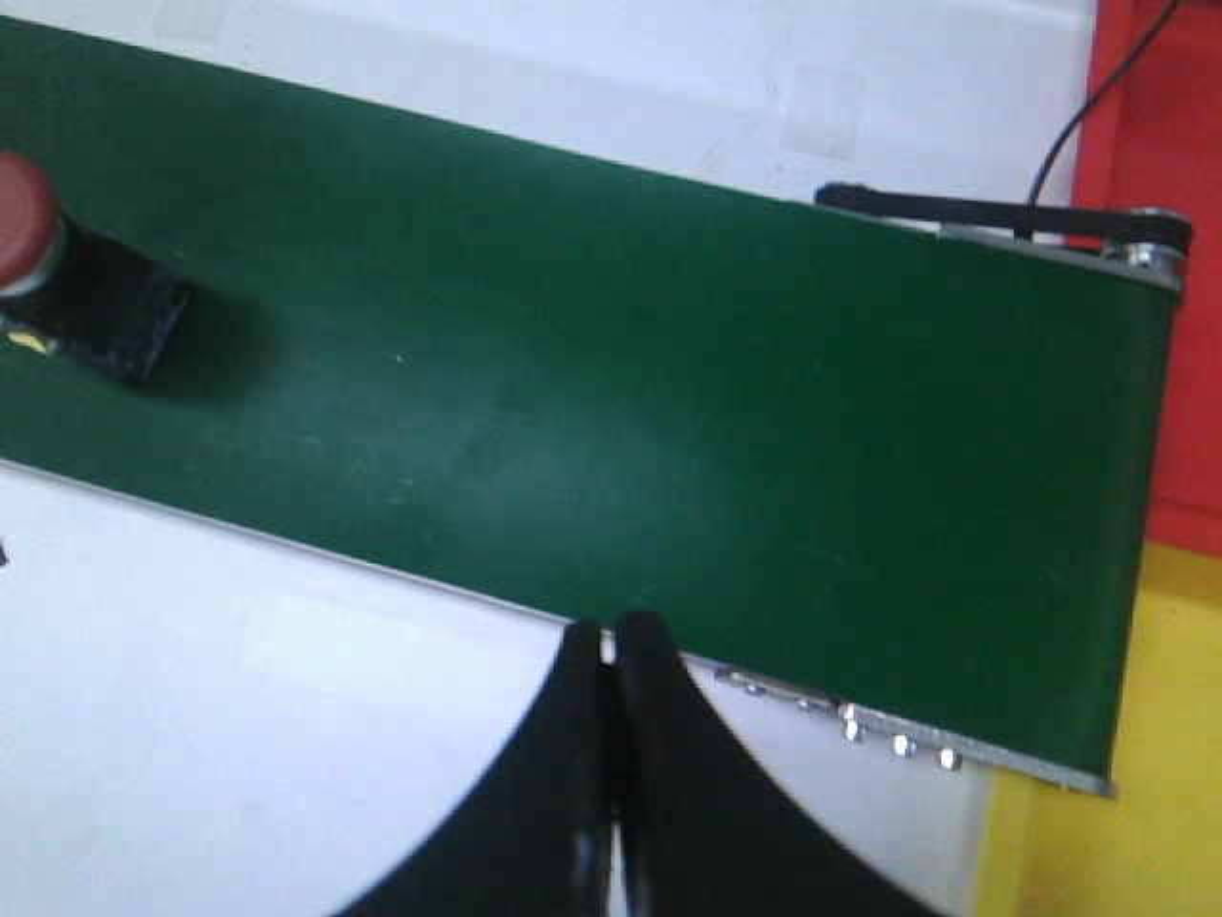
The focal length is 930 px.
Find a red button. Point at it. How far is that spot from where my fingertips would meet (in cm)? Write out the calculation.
Where the fingertips would meet: pixel (622, 692), depth ≈ 11.7 cm
Red button: pixel (27, 191), depth ≈ 24.9 cm
Forward = object depth - fingertip depth = 24.9 - 11.7 = 13.2 cm
Right of the fingertips ≈ -15.6 cm
Down from the fingertips ≈ -9.7 cm
Distance = sqrt(forward^2 + right^2 + down^2) = sqrt(13.2^2 + (-15.6)^2 + (-9.7)^2) = 22.6 cm
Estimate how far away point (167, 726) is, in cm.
35.0
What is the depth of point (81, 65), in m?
0.334
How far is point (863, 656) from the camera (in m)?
0.277
